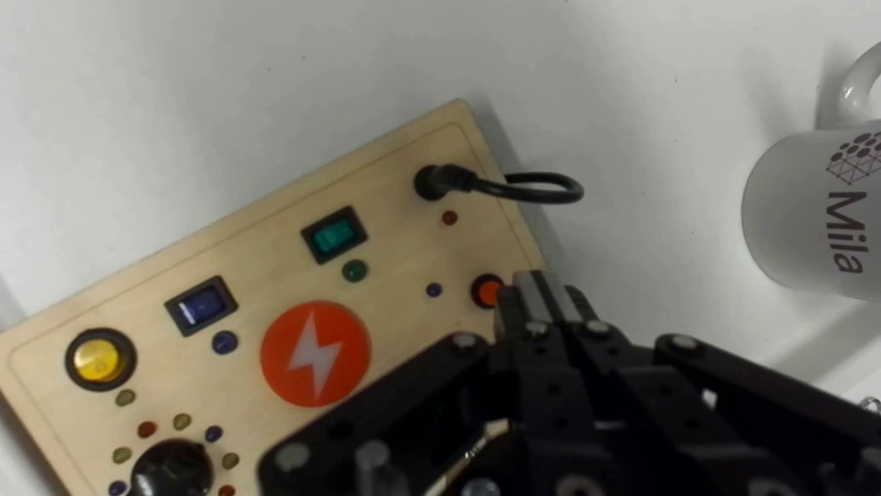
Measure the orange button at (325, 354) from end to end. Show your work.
Real size: about 4.0 cm
Edges: (260, 354), (369, 354)
Size in pixels = 369 - 260 = 109 px
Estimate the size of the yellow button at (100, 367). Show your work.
Real size: about 1.6 cm
Edges: (86, 341), (109, 382)
Size in pixels = sqrt((109 - 86)^2 + (382 - 341)^2) = 47 px
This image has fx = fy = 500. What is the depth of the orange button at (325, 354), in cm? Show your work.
Distance = focal length * real size / size in pixels = 500 * 4.0 / 109 = 18.3 cm
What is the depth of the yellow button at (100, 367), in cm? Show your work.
Distance = focal length * real size / size in pixels = 500 * 1.6 / 47 = 17.0 cm
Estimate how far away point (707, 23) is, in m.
0.241
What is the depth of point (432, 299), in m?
0.195
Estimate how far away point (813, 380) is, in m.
0.236
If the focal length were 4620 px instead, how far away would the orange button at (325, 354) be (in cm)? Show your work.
Distance = focal length * real size / size in pixels = 4620 * 4.0 / 109 = 169.5 cm
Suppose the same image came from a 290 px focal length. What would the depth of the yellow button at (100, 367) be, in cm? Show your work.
Distance = focal length * real size / size in pixels = 290 * 1.6 / 47 = 9.9 cm
